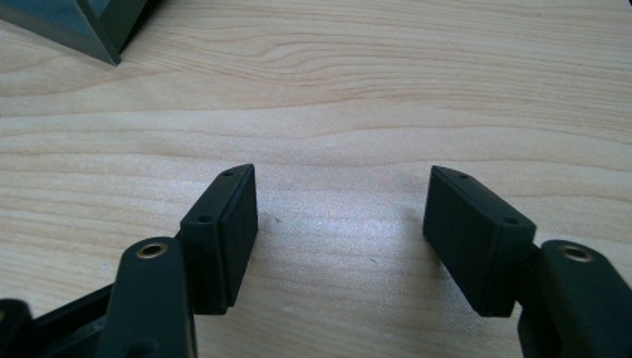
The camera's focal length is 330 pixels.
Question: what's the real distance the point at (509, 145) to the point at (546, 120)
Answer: 2.3 centimetres

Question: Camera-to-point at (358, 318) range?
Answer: 9.4 centimetres

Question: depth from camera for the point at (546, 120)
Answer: 13.0 centimetres

